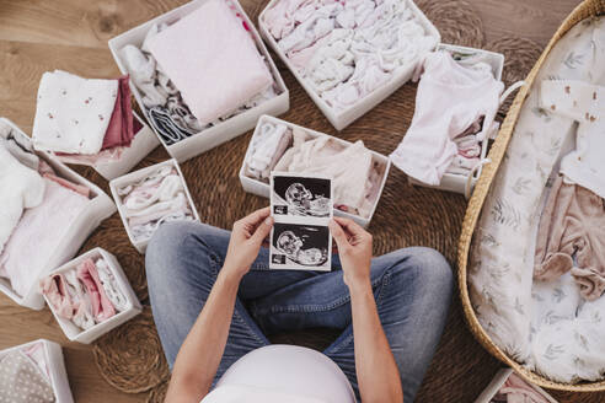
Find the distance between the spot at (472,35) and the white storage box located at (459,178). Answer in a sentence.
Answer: The 3D distance between the spot at (472,35) and the white storage box located at (459,178) comes to 0.35 metres.
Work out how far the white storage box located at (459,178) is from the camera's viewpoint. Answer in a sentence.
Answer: Relative to the camera, the white storage box located at (459,178) sits at a depth of 1.27 metres.
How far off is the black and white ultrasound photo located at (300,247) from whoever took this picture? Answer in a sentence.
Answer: The depth of the black and white ultrasound photo located at (300,247) is 1.08 metres.
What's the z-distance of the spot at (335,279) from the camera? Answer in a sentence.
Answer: The spot at (335,279) appears at a camera distance of 1.11 metres.
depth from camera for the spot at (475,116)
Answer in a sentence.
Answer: From where the picture was taken, the spot at (475,116) is about 1.26 metres away.
